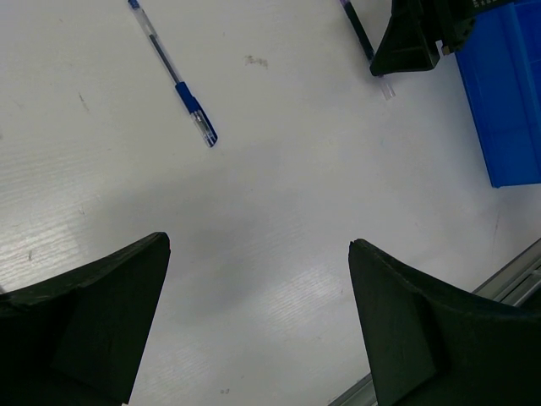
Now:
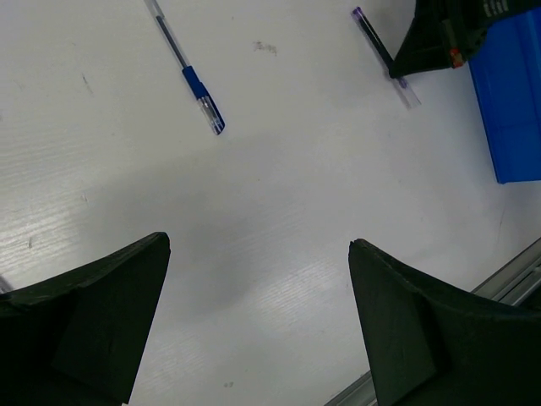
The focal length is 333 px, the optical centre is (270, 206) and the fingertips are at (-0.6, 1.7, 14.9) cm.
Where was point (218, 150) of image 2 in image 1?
[212, 161]
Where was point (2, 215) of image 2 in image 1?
[3, 229]
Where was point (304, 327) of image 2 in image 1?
[300, 333]
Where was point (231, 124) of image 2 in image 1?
[223, 136]
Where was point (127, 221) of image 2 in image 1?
[125, 232]
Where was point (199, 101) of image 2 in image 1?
[192, 115]
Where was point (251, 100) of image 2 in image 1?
[243, 112]
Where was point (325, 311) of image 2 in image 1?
[320, 317]
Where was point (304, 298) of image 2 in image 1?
[299, 304]
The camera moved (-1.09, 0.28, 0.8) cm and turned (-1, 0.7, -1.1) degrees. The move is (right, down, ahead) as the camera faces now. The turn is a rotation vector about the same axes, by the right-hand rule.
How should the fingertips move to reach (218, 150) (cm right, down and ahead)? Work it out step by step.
Match in image 1: (212, 161)
Lens distortion: small
With the camera's turn undone = (212, 161) rotated by (1, -0.7, 1.1) degrees = (209, 154)
Parallax in x = 209 - 218 = -9 px, too small to triangulate
Estimated depth ≈ 31.7 cm
Right of the camera = (x - centre x) * depth / focal length = (218 - 270) * 31.7 / 333 = -5.0 cm
Down from the camera = (y - centre y) * depth / focal length = (150 - 206) * 31.7 / 333 = -5.3 cm
From the fingertips = (right, down, depth) - fingertips = (-5.0, -5.3, 31.7) - (-0.6, 1.7, 14.9) = (-4.4, -7.0, 16.8) cm
Would closing now pinch that exact spot? no
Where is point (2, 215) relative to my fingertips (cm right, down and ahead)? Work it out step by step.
Match in image 1: (3, 229)
Lens distortion: small
With the camera's turn undone = (3, 229) rotated by (1, -0.7, 1.1) degrees = (-4, 218)
Parallax in x = -4 - 2 = -6 px, too small to triangulate
Estimated depth ≈ 24.2 cm
Right of the camera ≈ -19.7 cm
Down from the camera ≈ 0.7 cm
From the fingertips = (right, down, depth) - fingertips = (-19.7, 0.7, 24.2) - (-0.6, 1.7, 14.9) = (-19.1, -1.0, 9.3) cm
Would closing now pinch that exact spot? no
